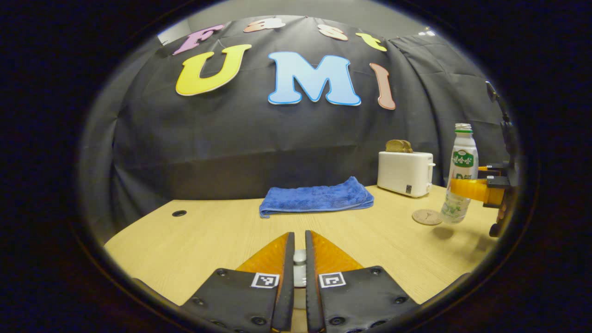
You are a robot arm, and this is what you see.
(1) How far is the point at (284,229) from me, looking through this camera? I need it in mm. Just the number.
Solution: 322
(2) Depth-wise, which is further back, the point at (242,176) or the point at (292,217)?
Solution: point at (242,176)
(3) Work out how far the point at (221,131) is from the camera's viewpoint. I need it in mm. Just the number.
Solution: 452
